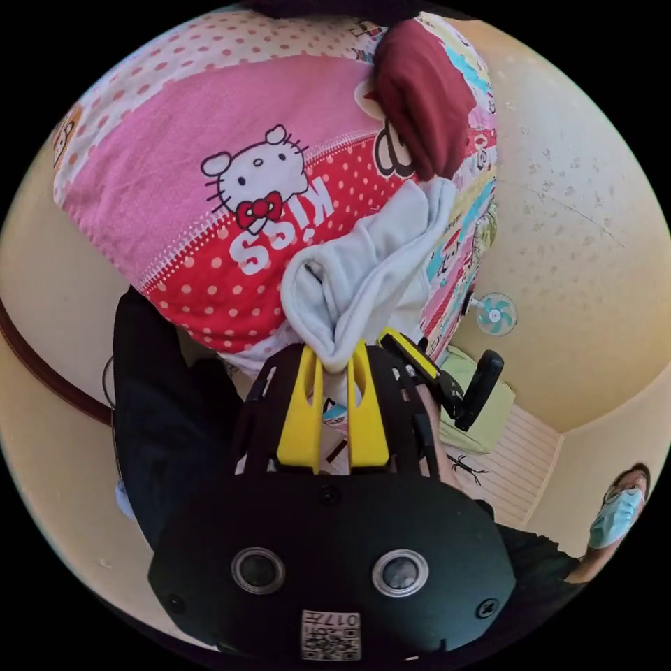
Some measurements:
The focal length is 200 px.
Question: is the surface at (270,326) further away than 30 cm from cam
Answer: No.

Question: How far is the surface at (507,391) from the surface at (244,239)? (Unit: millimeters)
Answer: ~3233 mm.

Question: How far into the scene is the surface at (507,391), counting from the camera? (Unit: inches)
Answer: ~82.7 in.

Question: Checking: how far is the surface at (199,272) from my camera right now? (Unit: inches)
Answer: ~4.7 in.

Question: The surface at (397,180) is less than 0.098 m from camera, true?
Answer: No.

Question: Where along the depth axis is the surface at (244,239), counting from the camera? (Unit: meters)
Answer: ~0.128 m.

